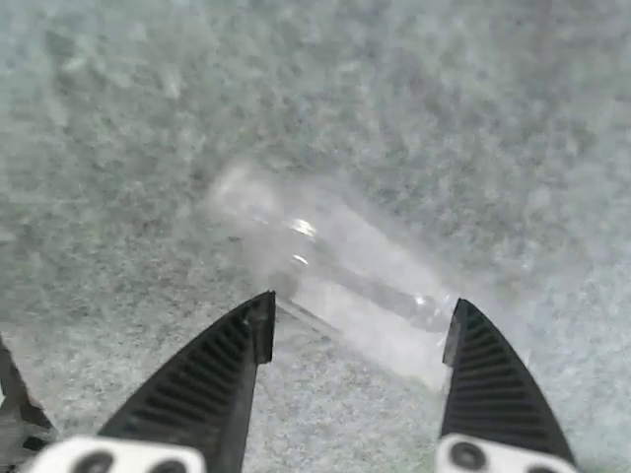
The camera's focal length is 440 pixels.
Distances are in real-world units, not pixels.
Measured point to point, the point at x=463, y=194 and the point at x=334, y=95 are 6.0 centimeters apart.
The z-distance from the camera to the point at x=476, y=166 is 15.7 centimeters.
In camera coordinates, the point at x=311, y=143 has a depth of 14.3 centimeters.
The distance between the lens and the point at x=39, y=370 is 16.0 centimeters.
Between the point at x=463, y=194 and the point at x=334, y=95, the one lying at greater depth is the point at x=463, y=194.
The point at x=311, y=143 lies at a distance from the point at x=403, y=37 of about 4.2 centimeters.
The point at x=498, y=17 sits 13.7 centimeters from the camera.
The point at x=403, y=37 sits 13.5 centimeters from the camera.
